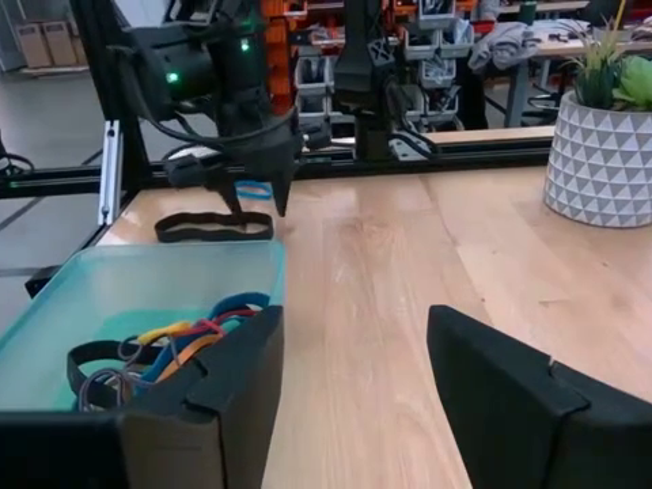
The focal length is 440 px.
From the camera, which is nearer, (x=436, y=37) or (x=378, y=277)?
(x=378, y=277)

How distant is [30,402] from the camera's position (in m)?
0.316

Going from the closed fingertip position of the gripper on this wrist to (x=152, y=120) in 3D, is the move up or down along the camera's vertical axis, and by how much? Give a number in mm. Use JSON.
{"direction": "up", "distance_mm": 129}

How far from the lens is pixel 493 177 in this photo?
2.056ft

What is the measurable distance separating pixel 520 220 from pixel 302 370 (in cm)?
32.6

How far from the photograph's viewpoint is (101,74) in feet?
1.880

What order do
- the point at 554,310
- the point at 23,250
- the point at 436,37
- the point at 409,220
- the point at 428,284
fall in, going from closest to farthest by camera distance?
the point at 554,310
the point at 428,284
the point at 409,220
the point at 436,37
the point at 23,250

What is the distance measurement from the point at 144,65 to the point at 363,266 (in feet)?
0.887

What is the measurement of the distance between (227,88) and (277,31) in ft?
6.604

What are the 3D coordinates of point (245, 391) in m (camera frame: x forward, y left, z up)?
(0.068, 0.013, -0.023)

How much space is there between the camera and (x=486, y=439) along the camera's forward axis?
7.9 cm

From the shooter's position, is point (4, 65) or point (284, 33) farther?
point (4, 65)

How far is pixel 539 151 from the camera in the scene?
0.656 metres

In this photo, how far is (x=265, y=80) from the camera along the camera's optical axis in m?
0.419

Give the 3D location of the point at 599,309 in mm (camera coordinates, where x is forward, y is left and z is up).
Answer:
(379, -232, -55)

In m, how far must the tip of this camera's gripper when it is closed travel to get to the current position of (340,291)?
0.310

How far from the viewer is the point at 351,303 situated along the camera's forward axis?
1.324ft

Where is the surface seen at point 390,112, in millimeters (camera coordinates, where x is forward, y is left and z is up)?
(617, -90, 184)

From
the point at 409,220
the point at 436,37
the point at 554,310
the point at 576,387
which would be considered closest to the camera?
the point at 576,387

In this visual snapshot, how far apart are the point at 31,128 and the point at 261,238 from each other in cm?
395.7

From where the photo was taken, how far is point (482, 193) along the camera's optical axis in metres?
0.585

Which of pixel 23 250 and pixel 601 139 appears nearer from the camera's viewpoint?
pixel 601 139

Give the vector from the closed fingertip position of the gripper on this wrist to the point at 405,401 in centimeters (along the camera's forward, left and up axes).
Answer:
(19.8, -4.8, -9.0)

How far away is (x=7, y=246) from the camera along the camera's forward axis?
219.9 centimetres

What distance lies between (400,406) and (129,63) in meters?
0.345

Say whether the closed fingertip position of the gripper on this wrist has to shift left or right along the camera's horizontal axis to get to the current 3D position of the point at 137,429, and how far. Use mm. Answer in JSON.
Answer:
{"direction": "left", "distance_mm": 23}

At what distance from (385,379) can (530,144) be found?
1.666 ft
